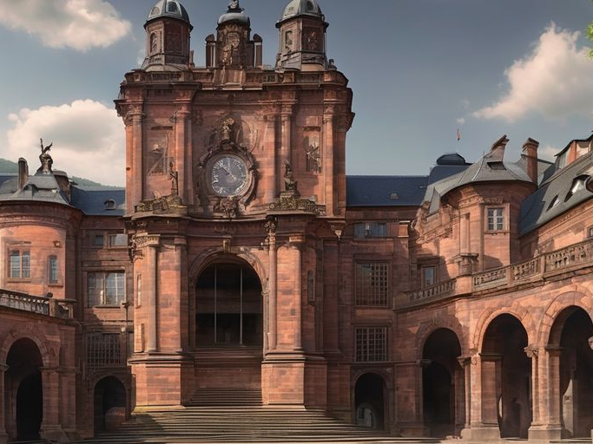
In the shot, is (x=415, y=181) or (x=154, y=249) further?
(x=415, y=181)

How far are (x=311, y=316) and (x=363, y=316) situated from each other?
922 cm

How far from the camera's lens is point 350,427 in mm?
57261

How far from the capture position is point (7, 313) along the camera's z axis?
168 feet

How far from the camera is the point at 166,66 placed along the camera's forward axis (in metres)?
65.5

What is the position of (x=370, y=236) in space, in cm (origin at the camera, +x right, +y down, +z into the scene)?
(495, 96, 7205)

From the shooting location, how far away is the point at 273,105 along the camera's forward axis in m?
65.1

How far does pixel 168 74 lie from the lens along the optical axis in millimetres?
64868

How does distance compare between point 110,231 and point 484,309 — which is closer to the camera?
point 484,309

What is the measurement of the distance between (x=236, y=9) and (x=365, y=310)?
21076 millimetres

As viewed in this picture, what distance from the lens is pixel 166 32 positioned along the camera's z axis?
217 feet

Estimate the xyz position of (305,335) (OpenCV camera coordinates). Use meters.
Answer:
(0.49, 6.42, 60.55)

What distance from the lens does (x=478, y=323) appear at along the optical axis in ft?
181

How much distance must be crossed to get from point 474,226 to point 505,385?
396 inches

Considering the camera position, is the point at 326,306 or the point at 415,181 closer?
the point at 326,306

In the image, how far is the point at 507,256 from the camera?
63140mm

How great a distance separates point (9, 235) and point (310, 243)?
21284 mm

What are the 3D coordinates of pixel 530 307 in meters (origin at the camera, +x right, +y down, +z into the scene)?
(10.78, 3.95, 49.95)

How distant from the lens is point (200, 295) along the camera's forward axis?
67.1 metres

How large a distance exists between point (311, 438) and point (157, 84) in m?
23.6

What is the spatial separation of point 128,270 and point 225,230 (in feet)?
44.6
